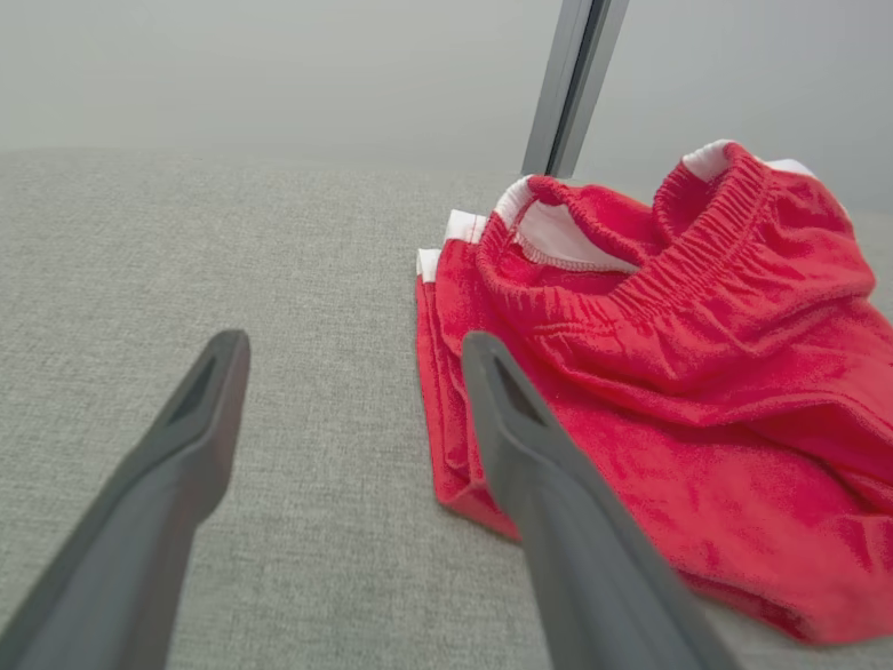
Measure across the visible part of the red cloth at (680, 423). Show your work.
Real size ≈ 17.7 cm
Edge pixels: (540, 177), (804, 641)
Size in the image = √((804 − 540)² + (641 − 177)²) = 534 px
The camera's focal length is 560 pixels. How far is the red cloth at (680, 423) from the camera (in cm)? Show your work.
Depth = focal length × real size ÷ size in the image = 560 × 17.7 ÷ 534 = 18.6 cm
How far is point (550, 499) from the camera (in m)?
0.073
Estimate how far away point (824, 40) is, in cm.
57.7
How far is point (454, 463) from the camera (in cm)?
17.9
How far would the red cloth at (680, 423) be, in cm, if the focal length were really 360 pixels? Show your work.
Depth = focal length × real size ÷ size in the image = 360 × 17.7 ÷ 534 = 11.9 cm
